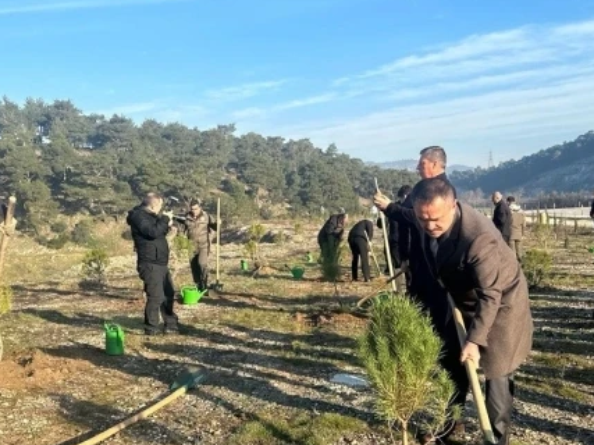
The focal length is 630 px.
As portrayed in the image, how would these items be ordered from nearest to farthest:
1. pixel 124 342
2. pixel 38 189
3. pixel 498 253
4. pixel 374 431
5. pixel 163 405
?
1. pixel 498 253
2. pixel 374 431
3. pixel 163 405
4. pixel 124 342
5. pixel 38 189

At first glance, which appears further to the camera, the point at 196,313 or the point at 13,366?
the point at 196,313

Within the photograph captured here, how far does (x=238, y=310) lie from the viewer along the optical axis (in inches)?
401

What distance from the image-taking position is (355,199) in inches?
2106

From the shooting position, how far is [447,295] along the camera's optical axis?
406 centimetres

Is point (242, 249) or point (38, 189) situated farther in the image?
point (38, 189)

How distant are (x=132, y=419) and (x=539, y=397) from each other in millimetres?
3363

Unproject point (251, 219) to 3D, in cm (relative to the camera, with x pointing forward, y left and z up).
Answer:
(4082, 289, 18)

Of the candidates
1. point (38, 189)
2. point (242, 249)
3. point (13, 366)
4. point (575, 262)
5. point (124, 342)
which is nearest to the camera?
point (13, 366)

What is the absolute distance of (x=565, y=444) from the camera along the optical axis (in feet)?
13.7

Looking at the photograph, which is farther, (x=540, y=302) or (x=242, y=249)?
(x=242, y=249)

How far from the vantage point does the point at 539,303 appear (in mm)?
9523

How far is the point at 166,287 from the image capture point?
335 inches

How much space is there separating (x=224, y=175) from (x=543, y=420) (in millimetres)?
58201

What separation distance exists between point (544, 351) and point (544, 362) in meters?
0.47

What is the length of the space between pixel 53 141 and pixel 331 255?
4383cm

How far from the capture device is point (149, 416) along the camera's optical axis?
5.34m

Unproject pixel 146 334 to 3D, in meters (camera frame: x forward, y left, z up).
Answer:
(8.55, 2.00, -1.51)

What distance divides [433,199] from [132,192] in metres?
45.8

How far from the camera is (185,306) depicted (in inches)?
426

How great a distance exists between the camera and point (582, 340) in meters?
7.01

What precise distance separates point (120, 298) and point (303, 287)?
356 centimetres

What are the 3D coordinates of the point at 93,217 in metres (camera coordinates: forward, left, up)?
(43.03, 13.40, 0.27)
